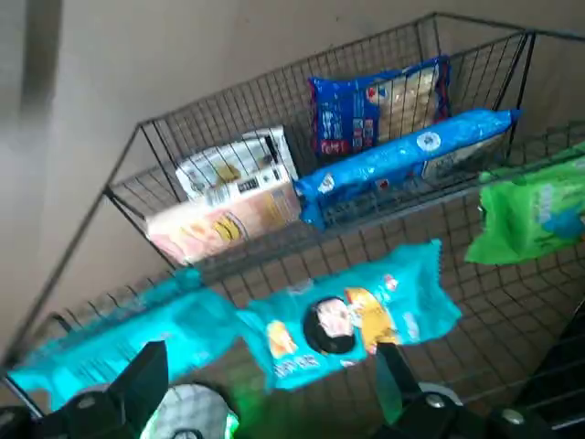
For the fingertips to be even with the teal bag seen at (317,326), the arm must advance 3.5 centimetres.
In the left-right direction, the teal bag seen at (317,326) is displaced from the claw by 2.1 centimetres to the right.
I need to move sideways to line up with the green bag seen at (535,209), and the move is 12.7 centimetres to the right.
From the viewpoint of this photo, the green bag seen at (535,209) is 17.3 centimetres away.
